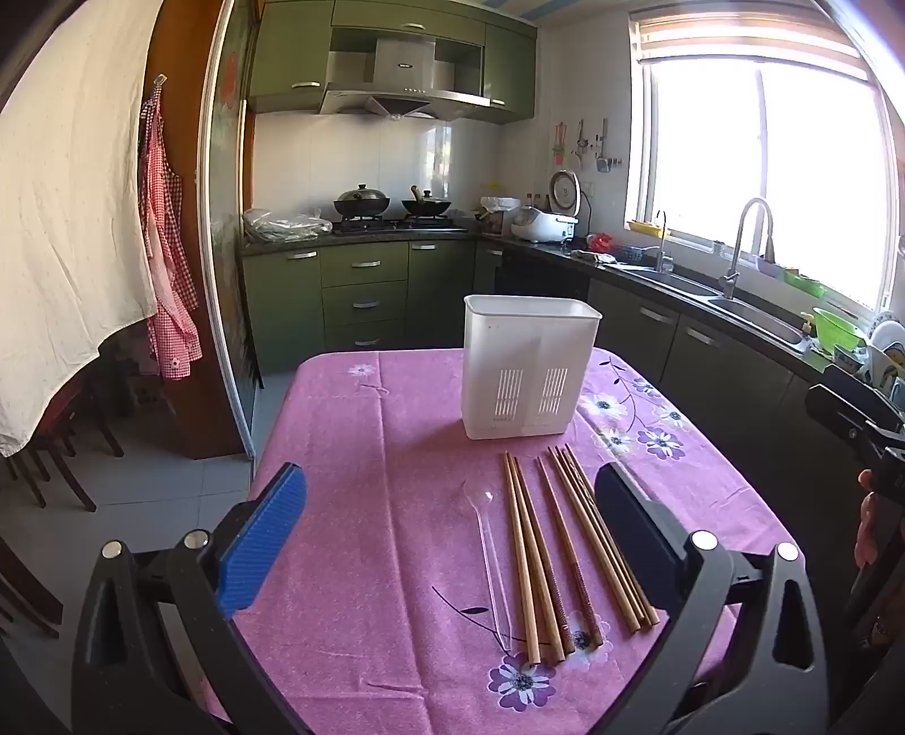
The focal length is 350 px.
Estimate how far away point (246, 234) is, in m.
1.479
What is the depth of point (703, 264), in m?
1.190
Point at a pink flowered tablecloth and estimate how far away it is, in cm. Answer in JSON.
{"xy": [361, 453], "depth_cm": 37.3}
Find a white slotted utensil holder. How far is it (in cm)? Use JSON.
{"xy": [529, 367], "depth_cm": 36.1}
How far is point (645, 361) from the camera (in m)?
1.016
